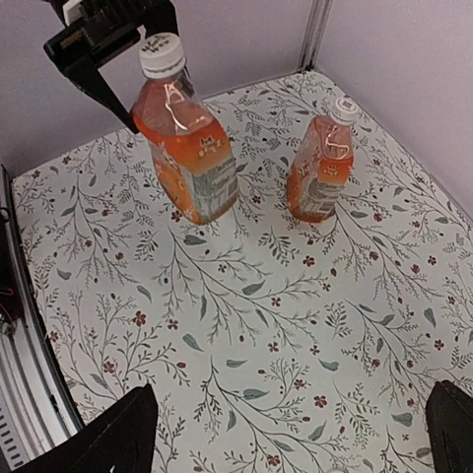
- Ignoring left and right, is the slim bottle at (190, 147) up or down from the white cap at (162, 56) in the picture?
[A] down
[B] up
- [A]
- From the camera's view, does the slim bottle sit left or right of the gripper?
[A] right
[B] left
- [B]
- which direction does the white cap at (162, 56) need to go to line up with the gripper, right or left as seen in the picture?
[A] left
[B] right
- [B]
